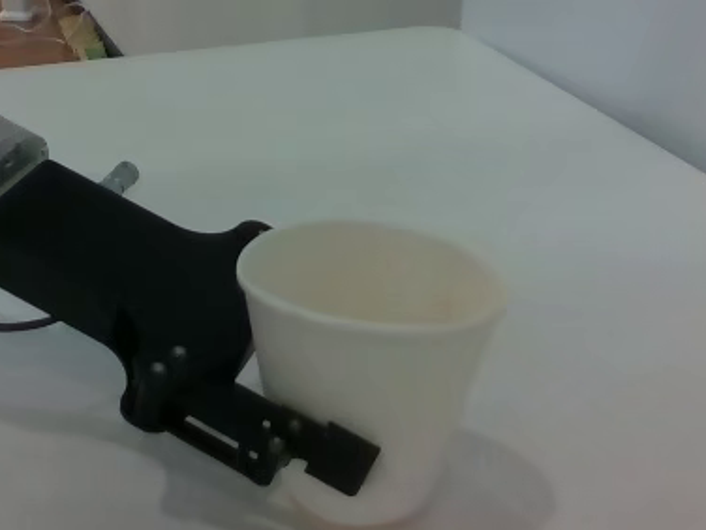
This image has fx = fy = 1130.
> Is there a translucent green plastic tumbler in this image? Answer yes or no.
No.
> Estimate the real-world distance between the spot at <353, 149> and the spot at <536, 62>.
Roughly 0.178 m.
> Give the pixel coordinates of the cup. Answer "none" if you can't see it.
<372, 331>
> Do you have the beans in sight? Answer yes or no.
No.
